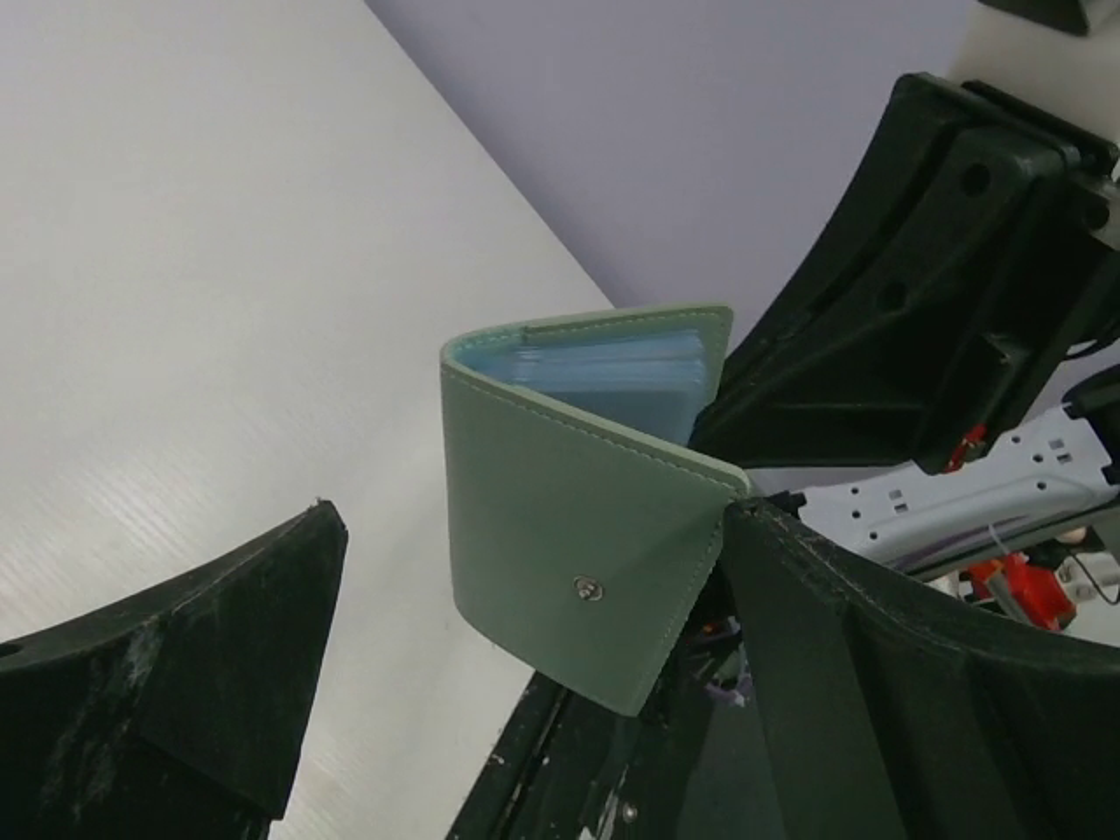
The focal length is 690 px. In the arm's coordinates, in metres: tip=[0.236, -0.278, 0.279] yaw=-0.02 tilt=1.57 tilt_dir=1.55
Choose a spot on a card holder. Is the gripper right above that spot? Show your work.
Card holder: at (585, 517)
Spot straight below the gripper: (164, 755)
Gap right in the picture ≈ 0.014 m
Gap up in the picture ≈ 0.004 m
Picture right, in the arm's axes = (cos(yaw), sin(yaw)) = (cos(-0.02), sin(-0.02)) = (1.000, -0.020)
Picture up, in the arm's axes = (-sin(yaw), cos(yaw)) = (0.020, 1.000)
Move = gap right × picture right + gap up × picture up = 0.014 × (1.000, -0.020) + 0.004 × (0.020, 1.000) = (0.014, 0.004) m
Goal = tip + move = (0.236, -0.278) + (0.014, 0.004) = (0.250, -0.274) m
Distance to move = √(0.014² + 0.004²) = 0.015 m
Lined up (within 0.02 m)? 0.015 < 0.02, so yes
